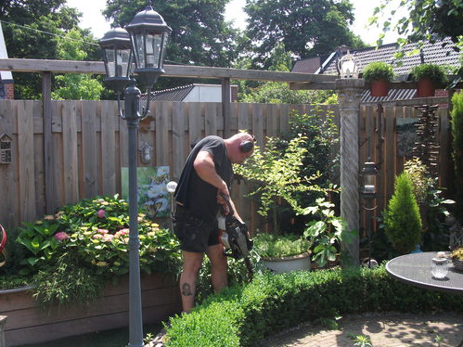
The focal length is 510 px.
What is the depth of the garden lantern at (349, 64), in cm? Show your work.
Edge pixels: (347, 50), (347, 78)
Real size ≈ 33.2 cm
Size in pixels = 78 - 50 = 28 px
Distance from the camera = focal length * real size / size in pixels = 510 * 33.2 / 28 = 604.7 cm
